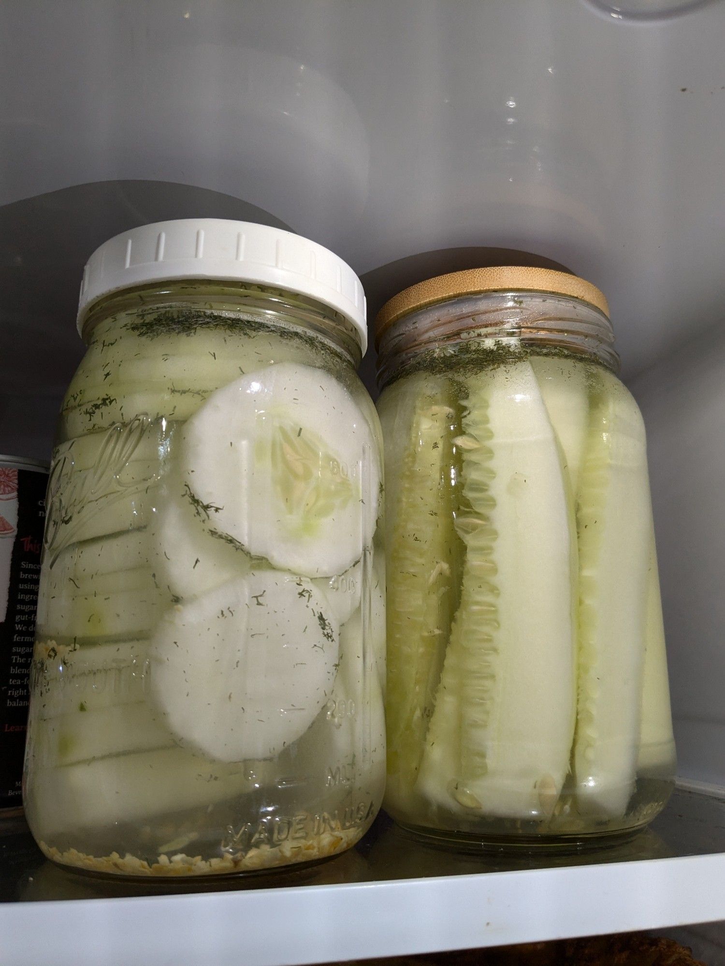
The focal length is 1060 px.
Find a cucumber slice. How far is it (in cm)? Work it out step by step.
Pixel: (508, 613)
Edge pixels: (497, 814), (520, 362)
Size in pixels = √((520 − 497)² + (814 − 362)²) = 453 px
Physical size ≈ 13.9 cm
Depth = focal length × physical size / size in pixels = 1060 × 13.9 / 453 = 32.5 cm
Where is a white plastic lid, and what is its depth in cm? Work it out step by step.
Pixel: (223, 262)
Edge pixels: (94, 253), (356, 276)
Size in pixels = √((356 − 94)² + (276 − 253)²) = 263 px
Physical size ≈ 7.7 cm
Depth = focal length × physical size / size in pixels = 1060 × 7.7 / 263 = 31.0 cm
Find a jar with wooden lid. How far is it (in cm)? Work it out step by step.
Pixel: (516, 569)
Edge pixels: (493, 271), (539, 843)
Size in pixels = √((539 − 493)² + (843 − 271)²) = 574 px
Physical size ≈ 18.3 cm
Depth = focal length × physical size / size in pixels = 1060 × 18.3 / 574 = 33.8 cm
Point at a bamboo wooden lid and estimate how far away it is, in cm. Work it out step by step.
Pixel: (485, 285)
Edge pixels: (381, 308), (593, 285)
Size in pixels = √((593 − 381)² + (308 − 285)²) = 213 px
Physical size ≈ 7.3 cm
Depth = focal length × physical size / size in pixels = 1060 × 7.3 / 213 = 36.3 cm
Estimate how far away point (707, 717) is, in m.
0.39
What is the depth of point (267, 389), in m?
0.30
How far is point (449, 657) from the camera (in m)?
0.33
